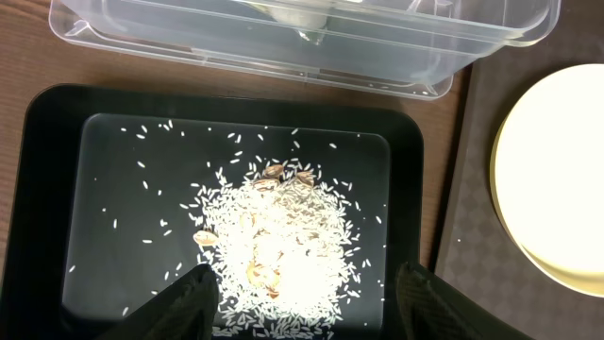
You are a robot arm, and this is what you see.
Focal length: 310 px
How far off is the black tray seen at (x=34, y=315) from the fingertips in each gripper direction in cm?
left 18.7 cm, down 11.1 cm and forward 7.4 cm
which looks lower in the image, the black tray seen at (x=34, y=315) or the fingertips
the black tray seen at (x=34, y=315)
